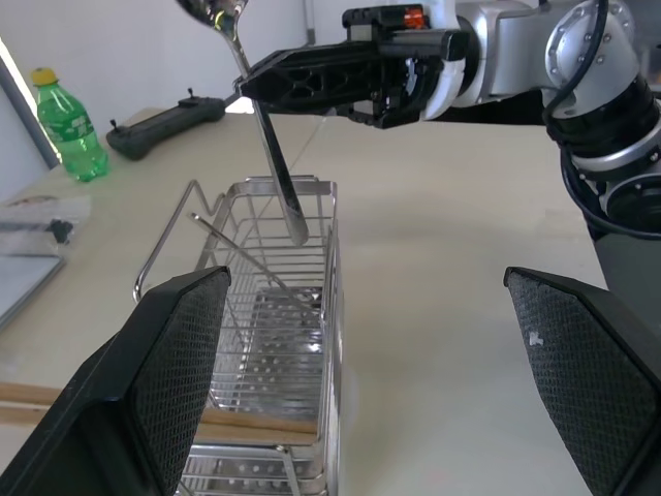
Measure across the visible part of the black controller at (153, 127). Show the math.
Actual size ≈ 21.8 cm
Edge pixels: (110, 146), (224, 99)
Apparent size = √((224 − 110)² + (146 − 99)²) = 123 px
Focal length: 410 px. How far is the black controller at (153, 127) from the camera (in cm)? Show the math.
Depth = focal length × actual size ÷ apparent size = 410 × 21.8 ÷ 123 = 72.7 cm
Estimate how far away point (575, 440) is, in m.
0.075
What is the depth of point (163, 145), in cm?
71.0
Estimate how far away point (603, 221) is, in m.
0.302
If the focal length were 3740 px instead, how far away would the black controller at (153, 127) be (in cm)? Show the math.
Depth = focal length × actual size ÷ apparent size = 3740 × 21.8 ÷ 123 = 662.9 cm
